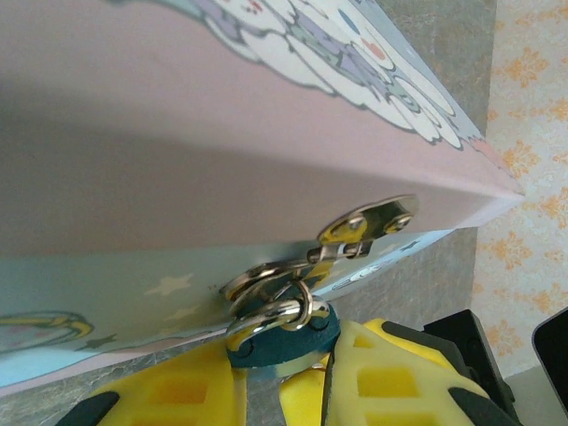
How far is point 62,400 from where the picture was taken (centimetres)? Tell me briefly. The distance from the camera to point 62,400 is 14.5 cm.
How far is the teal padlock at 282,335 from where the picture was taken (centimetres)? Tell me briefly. The distance from the camera to the teal padlock at 282,335 is 8.0 cm.
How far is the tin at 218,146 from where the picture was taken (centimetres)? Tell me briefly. The distance from the camera to the tin at 218,146 is 3.6 cm.
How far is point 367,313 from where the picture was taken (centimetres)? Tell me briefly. The distance from the camera to point 367,313 is 32.5 cm.
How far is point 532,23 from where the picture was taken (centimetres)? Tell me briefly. The distance from the camera to point 532,23 is 56.2 cm.
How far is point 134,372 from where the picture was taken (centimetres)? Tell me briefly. The distance from the camera to point 134,372 is 16.7 cm.
